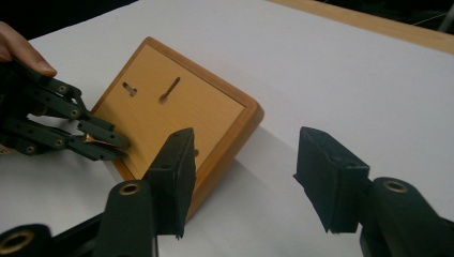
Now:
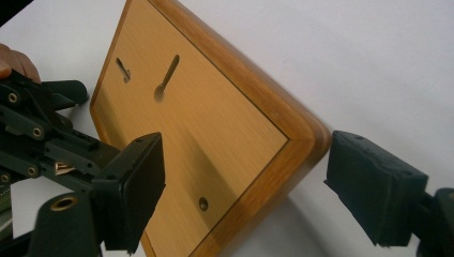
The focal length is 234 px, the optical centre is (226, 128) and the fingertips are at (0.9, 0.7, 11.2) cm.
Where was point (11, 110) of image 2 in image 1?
[57, 97]
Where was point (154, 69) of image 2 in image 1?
[159, 85]
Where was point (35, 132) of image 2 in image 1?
[73, 112]
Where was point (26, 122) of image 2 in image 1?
[67, 106]
